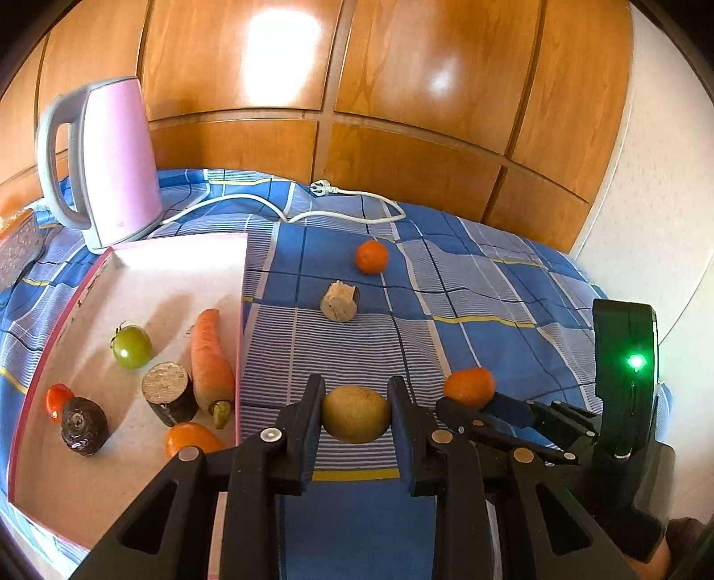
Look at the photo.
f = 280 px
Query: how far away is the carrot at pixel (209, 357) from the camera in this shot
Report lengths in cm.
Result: 15.7 cm from the camera.
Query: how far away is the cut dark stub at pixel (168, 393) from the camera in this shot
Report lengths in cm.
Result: 13.0 cm from the camera.
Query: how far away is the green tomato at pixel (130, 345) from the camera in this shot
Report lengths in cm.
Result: 14.9 cm from the camera.
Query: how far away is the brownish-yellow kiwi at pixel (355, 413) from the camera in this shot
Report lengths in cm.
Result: 9.8 cm from the camera.
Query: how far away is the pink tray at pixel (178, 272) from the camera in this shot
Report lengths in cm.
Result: 25.0 cm from the camera.
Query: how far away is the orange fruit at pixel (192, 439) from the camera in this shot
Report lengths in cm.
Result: 11.5 cm from the camera.
